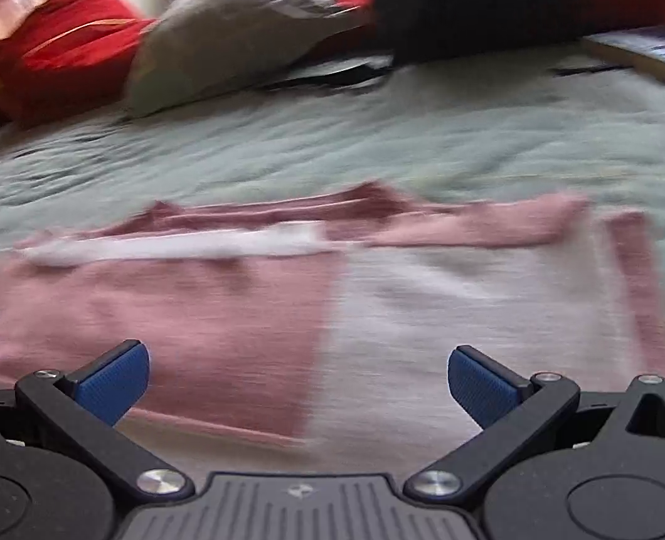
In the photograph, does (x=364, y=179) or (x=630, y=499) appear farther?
(x=364, y=179)

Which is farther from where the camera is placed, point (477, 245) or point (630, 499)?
point (477, 245)

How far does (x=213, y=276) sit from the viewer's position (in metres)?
0.274

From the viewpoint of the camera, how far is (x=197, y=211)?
37.9cm

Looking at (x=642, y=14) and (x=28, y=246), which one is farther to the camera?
(x=642, y=14)

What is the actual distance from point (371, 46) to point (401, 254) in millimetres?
590

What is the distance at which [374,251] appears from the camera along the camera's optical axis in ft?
0.851

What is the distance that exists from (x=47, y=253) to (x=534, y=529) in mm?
398

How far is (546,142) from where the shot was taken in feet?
1.217

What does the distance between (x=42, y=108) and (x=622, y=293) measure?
3.969 feet

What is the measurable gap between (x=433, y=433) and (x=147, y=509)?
0.461 feet

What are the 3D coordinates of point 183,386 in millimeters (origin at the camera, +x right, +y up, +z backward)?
(-70, -56, -210)

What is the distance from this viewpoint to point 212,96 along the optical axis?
28.94 inches

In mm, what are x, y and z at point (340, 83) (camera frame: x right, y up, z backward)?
(14, 260, -617)

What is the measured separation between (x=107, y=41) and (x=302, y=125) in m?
0.804

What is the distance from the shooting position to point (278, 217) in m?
0.343

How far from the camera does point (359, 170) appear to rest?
0.391 metres

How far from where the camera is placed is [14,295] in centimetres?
31.2

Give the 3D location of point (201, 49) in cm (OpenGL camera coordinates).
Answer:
(-22.2, 37.6, -71.2)

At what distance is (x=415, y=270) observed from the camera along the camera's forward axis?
24.1cm

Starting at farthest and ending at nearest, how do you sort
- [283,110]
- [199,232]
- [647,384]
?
1. [283,110]
2. [199,232]
3. [647,384]

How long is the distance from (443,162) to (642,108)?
0.874 ft

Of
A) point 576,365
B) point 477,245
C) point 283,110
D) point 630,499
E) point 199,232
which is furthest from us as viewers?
point 283,110
